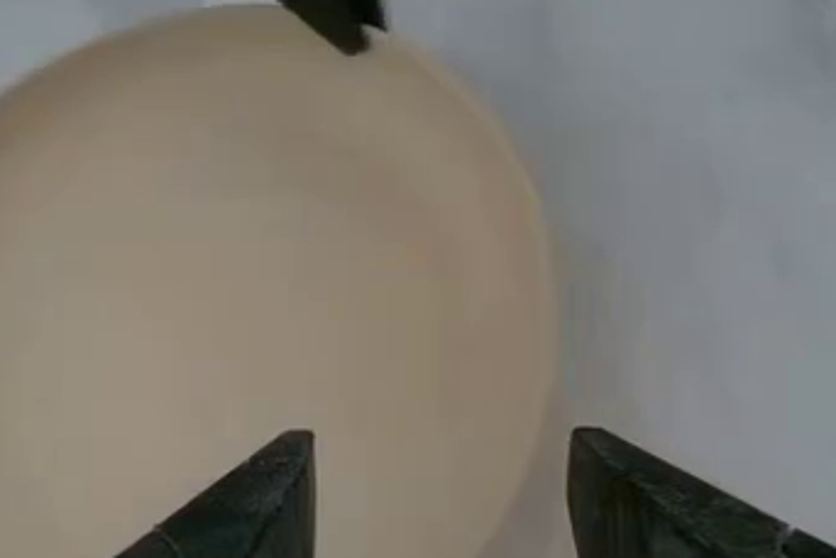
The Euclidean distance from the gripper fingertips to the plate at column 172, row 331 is 7 inches.
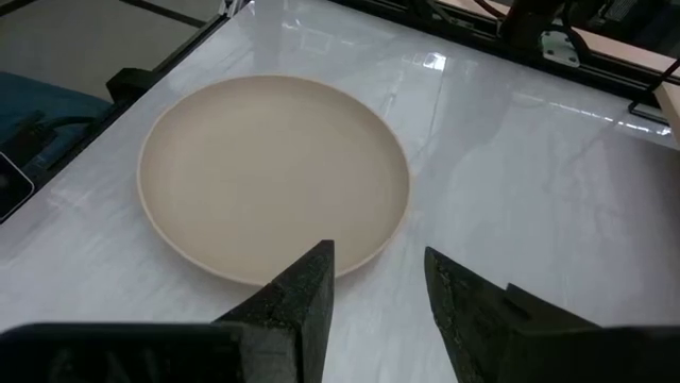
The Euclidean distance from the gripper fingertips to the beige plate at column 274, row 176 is 7 inches.
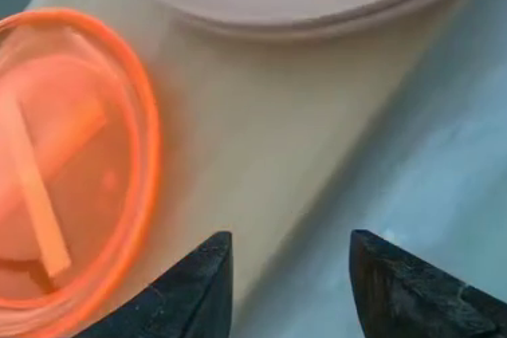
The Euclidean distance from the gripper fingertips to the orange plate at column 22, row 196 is 6 inches.
